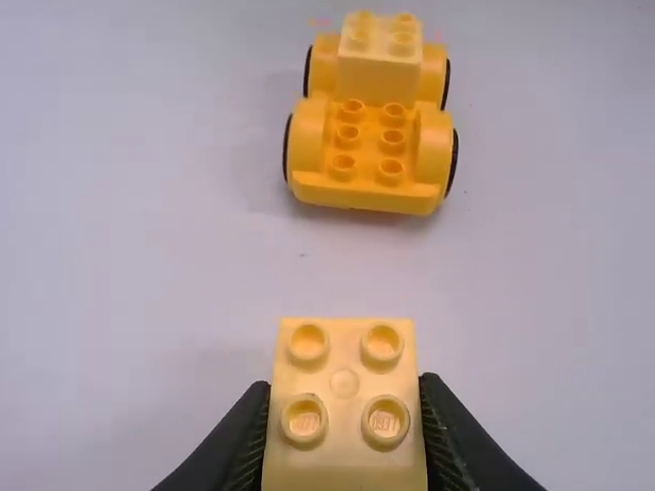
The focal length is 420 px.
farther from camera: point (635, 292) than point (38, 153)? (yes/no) no
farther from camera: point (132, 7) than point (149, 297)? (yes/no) yes
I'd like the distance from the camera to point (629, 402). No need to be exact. 118 millimetres
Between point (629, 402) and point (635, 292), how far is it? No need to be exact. 41 millimetres
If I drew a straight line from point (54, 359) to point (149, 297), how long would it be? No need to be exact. 31 millimetres
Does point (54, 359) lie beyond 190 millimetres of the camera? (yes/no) no
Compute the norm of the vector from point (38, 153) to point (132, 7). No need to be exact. 128 millimetres
